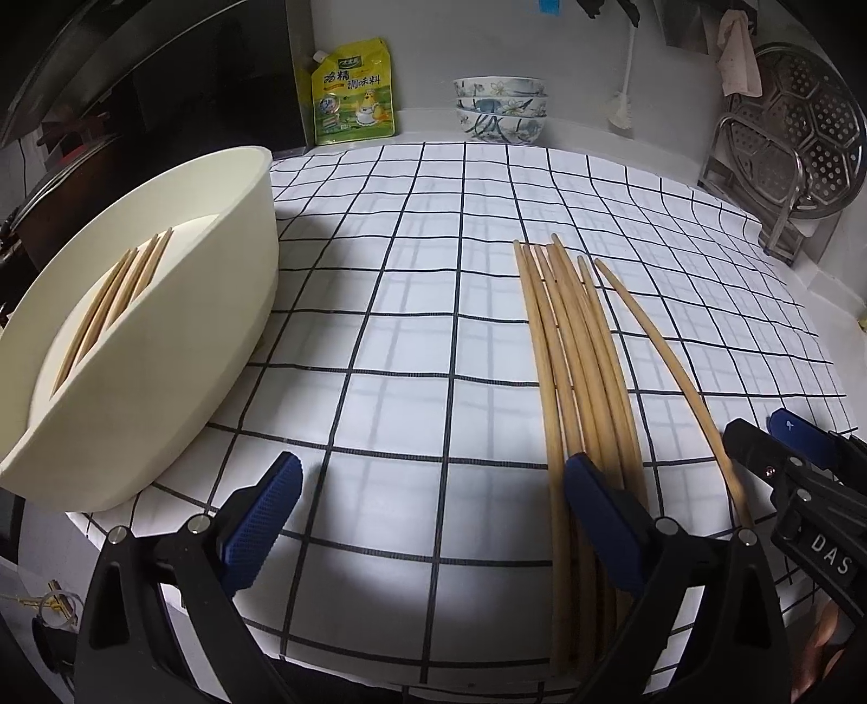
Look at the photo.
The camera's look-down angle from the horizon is 51 deg.
